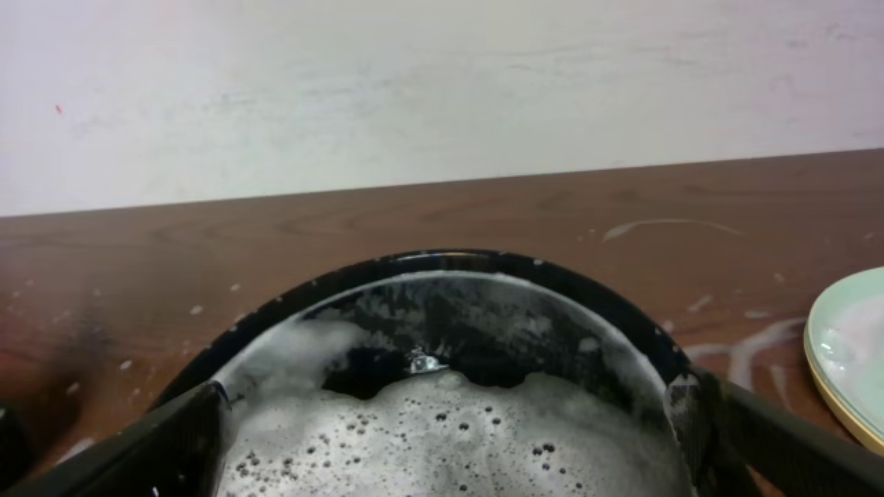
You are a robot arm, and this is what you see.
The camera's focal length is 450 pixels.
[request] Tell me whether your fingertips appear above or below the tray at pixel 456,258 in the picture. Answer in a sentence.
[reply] In the picture, the fingertips are below the tray at pixel 456,258.
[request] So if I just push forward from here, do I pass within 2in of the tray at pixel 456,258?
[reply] No.
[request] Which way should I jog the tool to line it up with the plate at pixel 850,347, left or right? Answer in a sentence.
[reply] Relative to the gripper, the plate at pixel 850,347 is on the right.
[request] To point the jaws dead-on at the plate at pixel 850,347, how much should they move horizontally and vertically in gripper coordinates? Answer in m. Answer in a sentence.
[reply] The alignment correction needed for the plate at pixel 850,347 in the tool frame is 0.265m to the right and 0.107m down.
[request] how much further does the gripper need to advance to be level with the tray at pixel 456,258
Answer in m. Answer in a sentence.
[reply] The gripper's remaining advance to be level with the tray at pixel 456,258 is 0.306m.
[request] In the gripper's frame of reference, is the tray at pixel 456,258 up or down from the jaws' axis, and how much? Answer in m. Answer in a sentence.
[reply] The up/down move of the end effector in its own frame that lines it up with the tray at pixel 456,258 is 0.114m down.
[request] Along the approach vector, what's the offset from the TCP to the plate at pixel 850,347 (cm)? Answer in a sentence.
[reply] Ignoring sideways offset, the plate at pixel 850,347 is ahead of the fingertips along the gripper's pointing direction by 16.4cm.
